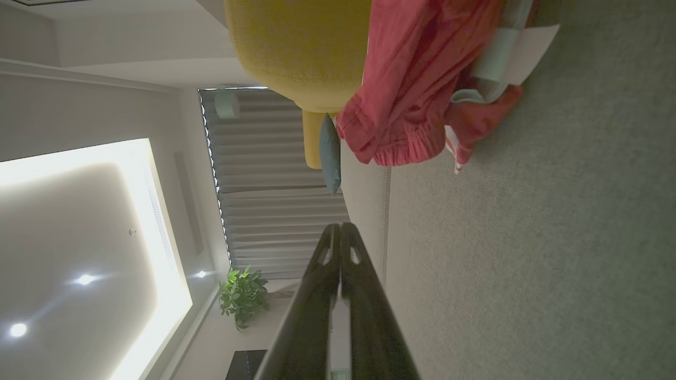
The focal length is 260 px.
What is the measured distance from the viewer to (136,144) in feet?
8.533

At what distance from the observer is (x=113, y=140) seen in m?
2.348

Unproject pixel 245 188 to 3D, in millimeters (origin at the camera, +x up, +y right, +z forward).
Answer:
(346, -1412, 3955)

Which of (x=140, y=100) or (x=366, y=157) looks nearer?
(x=366, y=157)

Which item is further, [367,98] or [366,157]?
[366,157]

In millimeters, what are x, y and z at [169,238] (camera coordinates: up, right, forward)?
(-320, -1969, 3006)

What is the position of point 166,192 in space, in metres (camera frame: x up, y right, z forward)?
(0.219, -2.101, 3.137)

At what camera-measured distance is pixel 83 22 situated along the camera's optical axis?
4.965 ft

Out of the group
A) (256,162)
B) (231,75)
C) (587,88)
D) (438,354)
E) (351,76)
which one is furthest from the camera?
(256,162)

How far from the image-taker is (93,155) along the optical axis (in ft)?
6.922

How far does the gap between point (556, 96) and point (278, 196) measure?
404.2 centimetres

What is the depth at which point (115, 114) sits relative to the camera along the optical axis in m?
2.381

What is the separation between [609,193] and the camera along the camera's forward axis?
0.343ft

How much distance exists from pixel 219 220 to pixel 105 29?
285.8cm

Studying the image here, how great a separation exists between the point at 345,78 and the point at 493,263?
46.8cm

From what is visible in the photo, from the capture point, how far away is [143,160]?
106.61 inches

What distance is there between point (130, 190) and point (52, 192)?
84.2 cm

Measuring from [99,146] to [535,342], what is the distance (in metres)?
3.046

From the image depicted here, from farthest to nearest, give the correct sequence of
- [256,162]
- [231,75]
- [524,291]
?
[256,162]
[231,75]
[524,291]

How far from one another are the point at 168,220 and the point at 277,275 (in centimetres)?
202.8

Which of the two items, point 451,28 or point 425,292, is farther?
point 425,292

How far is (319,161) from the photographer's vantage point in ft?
9.884

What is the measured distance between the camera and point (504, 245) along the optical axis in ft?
0.536
